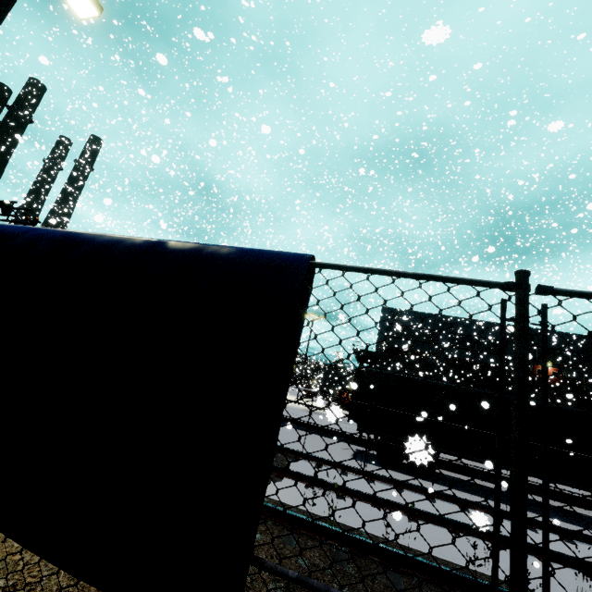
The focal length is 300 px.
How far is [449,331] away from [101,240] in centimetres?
4462

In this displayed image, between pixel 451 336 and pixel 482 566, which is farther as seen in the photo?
pixel 451 336

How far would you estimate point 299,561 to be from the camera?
394 cm

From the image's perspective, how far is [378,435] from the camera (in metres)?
12.8

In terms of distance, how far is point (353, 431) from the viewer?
1791cm

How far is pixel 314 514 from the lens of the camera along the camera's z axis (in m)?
5.68

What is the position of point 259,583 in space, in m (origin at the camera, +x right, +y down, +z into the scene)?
(-0.42, 3.27, 3.37)

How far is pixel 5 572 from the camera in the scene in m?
2.83

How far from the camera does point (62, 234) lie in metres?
2.38

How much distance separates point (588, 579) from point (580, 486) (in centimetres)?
755

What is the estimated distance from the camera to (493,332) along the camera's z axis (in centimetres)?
3919

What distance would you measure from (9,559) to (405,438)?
12609mm

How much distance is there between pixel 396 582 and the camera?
3.93 metres

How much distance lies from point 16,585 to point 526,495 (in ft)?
14.0

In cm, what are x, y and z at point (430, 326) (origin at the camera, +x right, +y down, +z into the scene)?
(1876, 419, 4125)

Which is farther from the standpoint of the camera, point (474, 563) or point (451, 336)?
point (451, 336)

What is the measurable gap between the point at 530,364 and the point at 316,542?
144 feet

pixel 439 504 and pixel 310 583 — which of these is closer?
pixel 310 583

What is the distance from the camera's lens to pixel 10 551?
306 centimetres

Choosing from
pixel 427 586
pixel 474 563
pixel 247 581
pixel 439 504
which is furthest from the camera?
pixel 439 504

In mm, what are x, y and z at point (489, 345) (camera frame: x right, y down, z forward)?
(25471, 6505, 38906)

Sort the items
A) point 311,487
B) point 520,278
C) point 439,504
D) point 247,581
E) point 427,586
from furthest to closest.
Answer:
point 439,504 > point 311,487 > point 427,586 > point 247,581 > point 520,278

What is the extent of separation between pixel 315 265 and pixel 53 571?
400 cm
